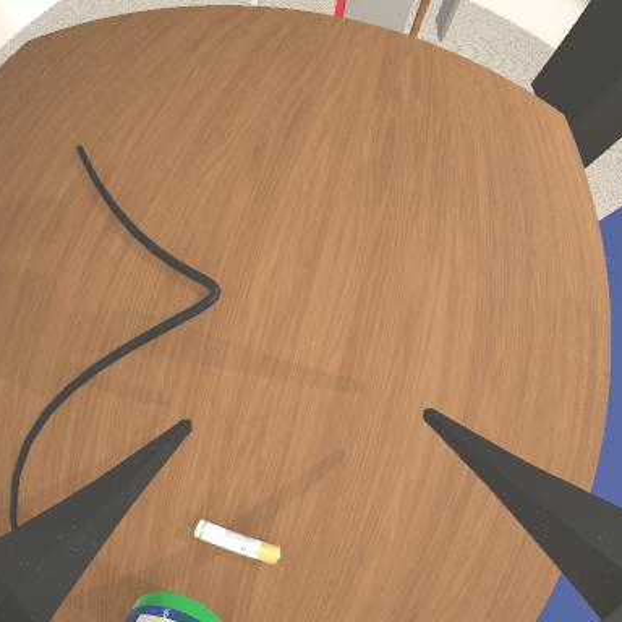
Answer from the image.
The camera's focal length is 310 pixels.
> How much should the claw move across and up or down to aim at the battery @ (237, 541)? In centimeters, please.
Jog 3.5 centimetres left and 6.6 centimetres down.
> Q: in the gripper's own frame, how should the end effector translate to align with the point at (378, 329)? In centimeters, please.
The move is 3.8 centimetres right and 3.7 centimetres up.
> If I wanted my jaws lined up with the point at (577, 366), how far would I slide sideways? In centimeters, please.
Around 20.5 centimetres right.
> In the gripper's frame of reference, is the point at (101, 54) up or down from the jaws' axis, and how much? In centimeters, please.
Jog 34.3 centimetres up.
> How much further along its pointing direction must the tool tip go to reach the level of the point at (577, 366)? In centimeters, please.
3.9 centimetres forward.
